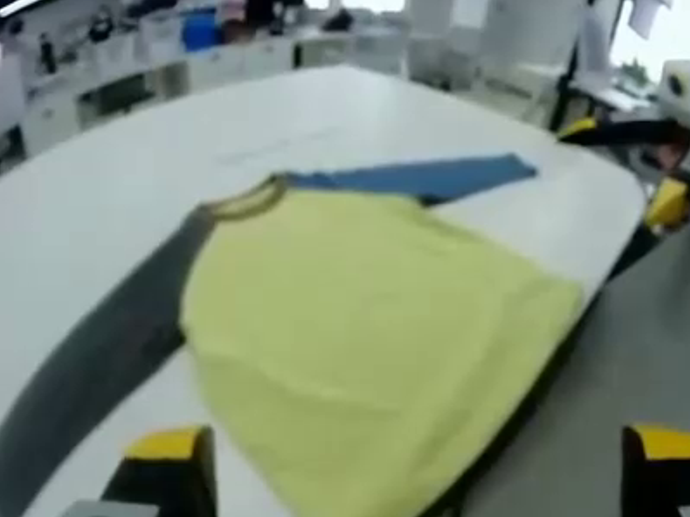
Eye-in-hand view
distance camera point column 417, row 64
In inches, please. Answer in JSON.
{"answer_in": 128.1}

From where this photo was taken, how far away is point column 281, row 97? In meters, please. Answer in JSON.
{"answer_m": 0.933}

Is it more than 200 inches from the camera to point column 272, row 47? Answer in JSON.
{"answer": false}

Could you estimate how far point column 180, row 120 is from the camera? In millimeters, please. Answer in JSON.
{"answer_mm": 822}

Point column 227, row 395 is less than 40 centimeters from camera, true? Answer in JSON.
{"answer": true}

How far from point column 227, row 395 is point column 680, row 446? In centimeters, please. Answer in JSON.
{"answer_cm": 29.1}

